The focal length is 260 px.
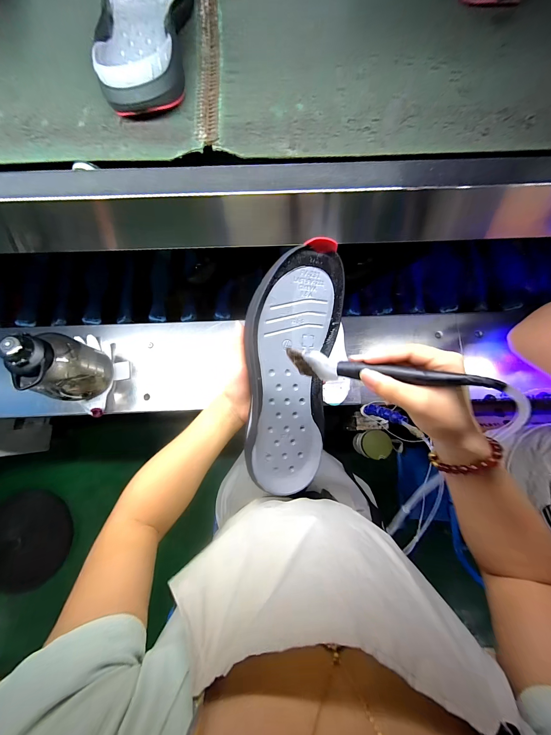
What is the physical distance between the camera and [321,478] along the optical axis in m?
0.449

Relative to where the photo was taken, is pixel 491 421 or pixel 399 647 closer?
pixel 399 647

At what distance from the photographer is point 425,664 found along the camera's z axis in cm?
14.6

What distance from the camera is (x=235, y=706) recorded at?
0.467 ft

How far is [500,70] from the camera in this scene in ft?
1.128

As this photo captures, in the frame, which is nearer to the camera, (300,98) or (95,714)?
(95,714)

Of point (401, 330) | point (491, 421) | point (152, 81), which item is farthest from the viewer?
point (491, 421)

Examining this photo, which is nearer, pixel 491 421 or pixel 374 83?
pixel 374 83

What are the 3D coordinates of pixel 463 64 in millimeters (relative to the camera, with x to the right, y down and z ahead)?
(245, -394, 344)

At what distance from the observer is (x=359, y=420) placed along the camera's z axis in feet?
2.357

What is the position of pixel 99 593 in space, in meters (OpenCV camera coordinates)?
(-0.143, 0.184, 0.215)

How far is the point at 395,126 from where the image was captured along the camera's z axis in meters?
0.330

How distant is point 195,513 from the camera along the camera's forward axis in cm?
59.5

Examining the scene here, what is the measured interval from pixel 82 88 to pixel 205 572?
571mm

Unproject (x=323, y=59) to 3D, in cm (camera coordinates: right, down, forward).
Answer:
(6.4, -41.0, 35.1)

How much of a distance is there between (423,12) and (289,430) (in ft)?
1.934

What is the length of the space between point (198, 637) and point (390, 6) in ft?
2.347

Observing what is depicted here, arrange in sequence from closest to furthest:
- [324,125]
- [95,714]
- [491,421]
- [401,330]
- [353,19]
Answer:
[95,714] < [324,125] < [353,19] < [401,330] < [491,421]

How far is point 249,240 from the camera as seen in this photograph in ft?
2.076

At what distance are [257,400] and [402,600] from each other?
0.209 meters

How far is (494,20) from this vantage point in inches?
14.01

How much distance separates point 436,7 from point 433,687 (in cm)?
70.0

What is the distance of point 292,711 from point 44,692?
135mm
